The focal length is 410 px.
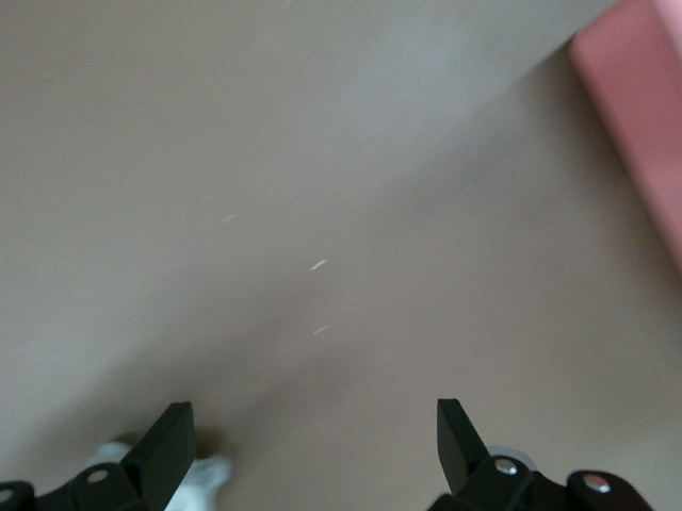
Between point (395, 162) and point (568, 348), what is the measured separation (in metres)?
0.241

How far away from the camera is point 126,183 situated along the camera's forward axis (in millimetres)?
337

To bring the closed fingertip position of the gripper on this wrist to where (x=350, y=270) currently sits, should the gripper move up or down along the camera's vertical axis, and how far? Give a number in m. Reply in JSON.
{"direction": "up", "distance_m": 0.048}

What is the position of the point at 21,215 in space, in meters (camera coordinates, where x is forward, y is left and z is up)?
(0.332, 0.261, 0.034)

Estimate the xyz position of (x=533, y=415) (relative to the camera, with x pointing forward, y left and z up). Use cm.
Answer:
(39.5, -18.3, -15.3)

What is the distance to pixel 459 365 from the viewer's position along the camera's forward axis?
0.382 m

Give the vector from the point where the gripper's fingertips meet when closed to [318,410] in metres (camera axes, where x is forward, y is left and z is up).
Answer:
(0.212, 0.012, -0.080)

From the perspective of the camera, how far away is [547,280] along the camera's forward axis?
14.91 inches

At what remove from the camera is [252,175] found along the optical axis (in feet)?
1.131

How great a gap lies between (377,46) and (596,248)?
267 mm

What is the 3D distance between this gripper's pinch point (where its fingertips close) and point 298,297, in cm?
20.1

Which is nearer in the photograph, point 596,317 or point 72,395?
point 72,395

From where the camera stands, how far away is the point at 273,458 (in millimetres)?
377

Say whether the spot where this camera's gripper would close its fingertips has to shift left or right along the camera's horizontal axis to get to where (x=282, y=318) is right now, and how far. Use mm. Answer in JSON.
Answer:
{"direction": "left", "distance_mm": 42}

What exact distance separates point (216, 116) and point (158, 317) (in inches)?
6.96

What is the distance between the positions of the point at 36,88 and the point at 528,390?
1.629 ft

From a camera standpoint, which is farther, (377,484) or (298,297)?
(377,484)

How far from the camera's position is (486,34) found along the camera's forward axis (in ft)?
1.136

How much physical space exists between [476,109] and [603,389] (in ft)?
0.967

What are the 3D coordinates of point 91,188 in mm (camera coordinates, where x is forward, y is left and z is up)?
(334, 206, 56)

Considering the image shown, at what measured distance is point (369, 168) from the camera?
353 mm

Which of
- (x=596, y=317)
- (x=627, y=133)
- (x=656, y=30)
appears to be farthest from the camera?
(x=596, y=317)

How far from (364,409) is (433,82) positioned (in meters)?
0.296

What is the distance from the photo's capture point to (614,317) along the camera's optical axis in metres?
0.389

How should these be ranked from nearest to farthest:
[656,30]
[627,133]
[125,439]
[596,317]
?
1. [656,30]
2. [627,133]
3. [125,439]
4. [596,317]

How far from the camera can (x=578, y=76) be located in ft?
1.163

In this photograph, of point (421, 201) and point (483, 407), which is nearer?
point (421, 201)
